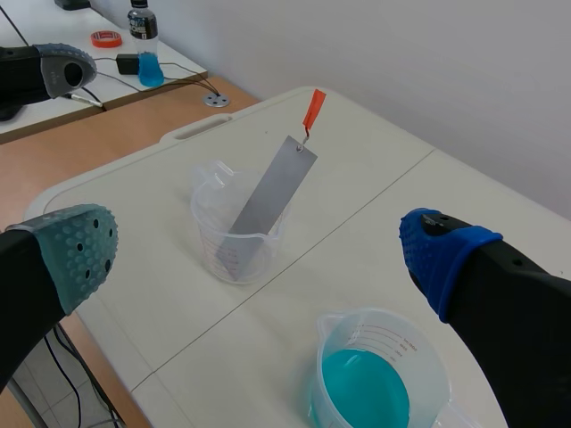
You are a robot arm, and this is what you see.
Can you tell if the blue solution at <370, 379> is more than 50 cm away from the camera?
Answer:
no
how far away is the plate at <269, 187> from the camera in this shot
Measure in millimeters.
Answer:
From the viewpoint of this photo, the plate at <269, 187> is 343 mm away.
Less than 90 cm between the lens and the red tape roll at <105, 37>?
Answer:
no
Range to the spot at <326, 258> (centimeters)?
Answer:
The depth of the spot at <326, 258> is 39.7 cm.
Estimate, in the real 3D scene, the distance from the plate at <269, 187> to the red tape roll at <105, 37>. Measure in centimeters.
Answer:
In the real scene, the plate at <269, 187> and the red tape roll at <105, 37> are separated by 111.6 cm, point to point.
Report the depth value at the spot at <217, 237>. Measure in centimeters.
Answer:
In camera coordinates, the spot at <217, 237> has a depth of 29.9 cm.
